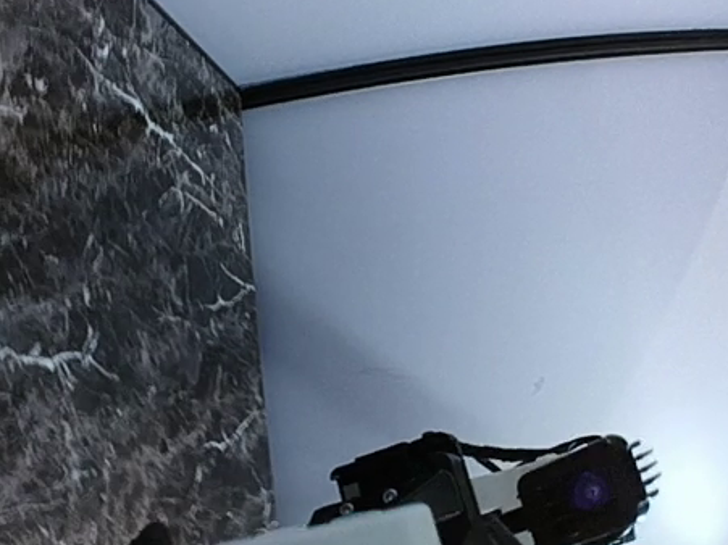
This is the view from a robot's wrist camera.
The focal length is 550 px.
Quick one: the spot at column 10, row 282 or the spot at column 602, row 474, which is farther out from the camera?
spot at column 10, row 282
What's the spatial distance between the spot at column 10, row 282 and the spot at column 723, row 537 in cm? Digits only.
99.7
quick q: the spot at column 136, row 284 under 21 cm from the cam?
No.
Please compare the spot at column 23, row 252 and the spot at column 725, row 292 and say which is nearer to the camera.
spot at column 23, row 252
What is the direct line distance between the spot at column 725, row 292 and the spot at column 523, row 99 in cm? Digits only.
44.3
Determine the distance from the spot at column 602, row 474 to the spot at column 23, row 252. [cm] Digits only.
35.2
